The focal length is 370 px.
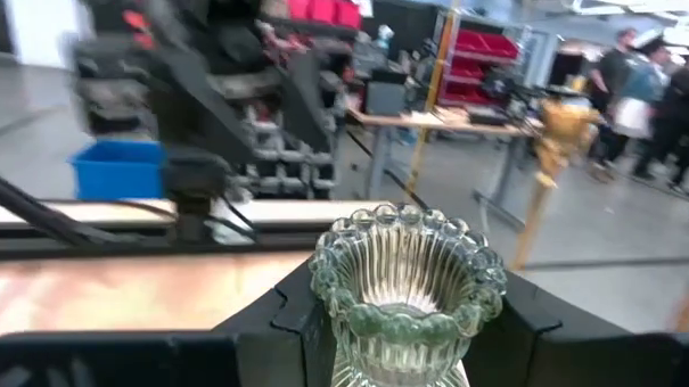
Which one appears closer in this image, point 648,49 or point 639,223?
point 639,223

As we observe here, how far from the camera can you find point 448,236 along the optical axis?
76 millimetres

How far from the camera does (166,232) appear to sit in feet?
1.772

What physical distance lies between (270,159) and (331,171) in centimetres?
38.0

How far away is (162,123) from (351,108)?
202.7 centimetres

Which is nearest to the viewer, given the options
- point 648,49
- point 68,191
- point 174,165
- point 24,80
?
point 174,165

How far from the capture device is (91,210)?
1.977ft

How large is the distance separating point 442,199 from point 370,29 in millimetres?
2478

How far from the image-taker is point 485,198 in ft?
10.172

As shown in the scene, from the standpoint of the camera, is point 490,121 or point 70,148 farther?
point 70,148

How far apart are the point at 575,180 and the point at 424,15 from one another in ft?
8.635

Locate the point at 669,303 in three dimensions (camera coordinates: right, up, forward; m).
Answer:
(1.866, -0.632, 2.048)

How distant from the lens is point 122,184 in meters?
1.884

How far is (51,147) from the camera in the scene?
3.001 metres

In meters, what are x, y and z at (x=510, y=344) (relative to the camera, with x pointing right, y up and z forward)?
(0.030, -0.027, 0.065)

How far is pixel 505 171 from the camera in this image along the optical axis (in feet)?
9.469

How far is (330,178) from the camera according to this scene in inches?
89.82

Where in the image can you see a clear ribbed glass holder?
(408, 293)
